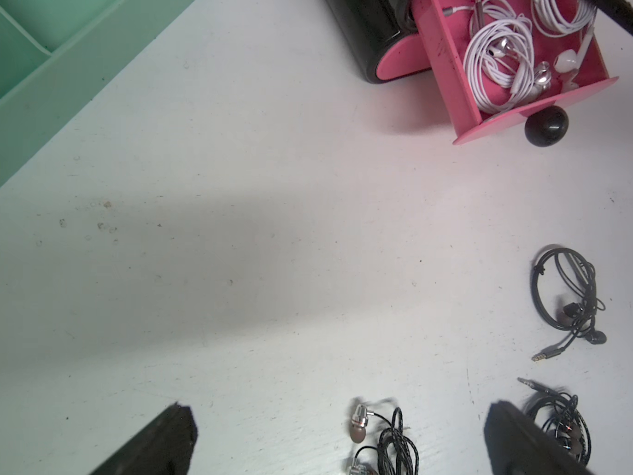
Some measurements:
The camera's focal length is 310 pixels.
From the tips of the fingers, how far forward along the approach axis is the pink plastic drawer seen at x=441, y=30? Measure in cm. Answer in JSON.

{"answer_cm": 19.3}

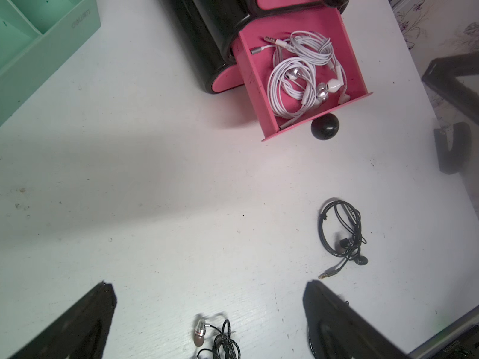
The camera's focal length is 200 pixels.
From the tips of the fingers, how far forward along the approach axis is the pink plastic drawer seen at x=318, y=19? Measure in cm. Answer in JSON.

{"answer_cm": 27.3}

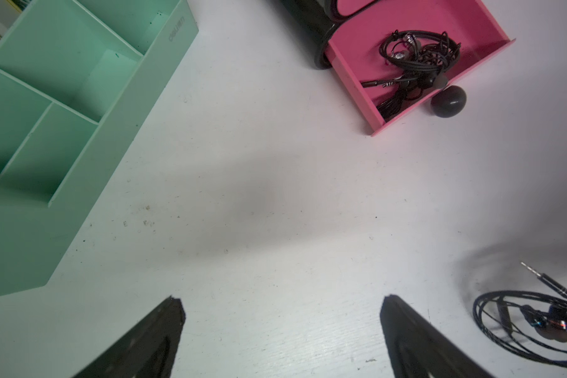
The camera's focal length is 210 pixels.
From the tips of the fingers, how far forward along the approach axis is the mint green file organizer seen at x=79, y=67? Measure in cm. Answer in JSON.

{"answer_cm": 18.7}

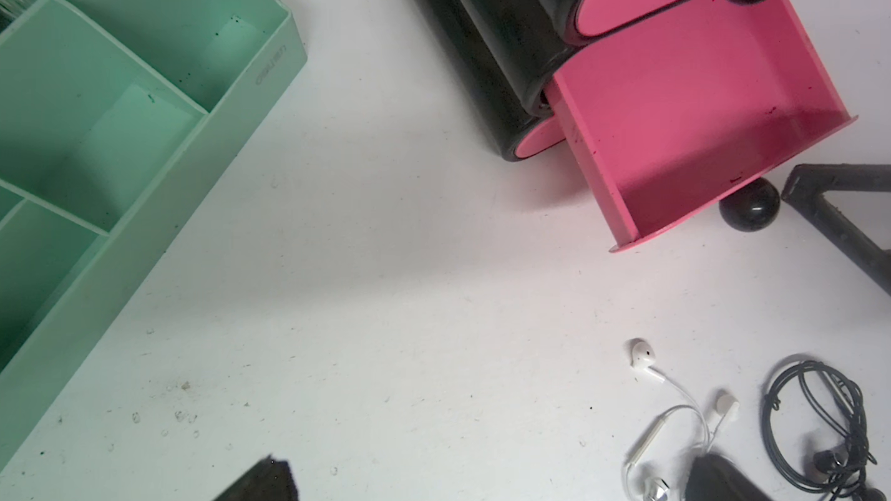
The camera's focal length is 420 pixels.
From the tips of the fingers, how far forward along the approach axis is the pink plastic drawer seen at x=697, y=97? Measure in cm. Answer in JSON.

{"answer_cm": 21.1}

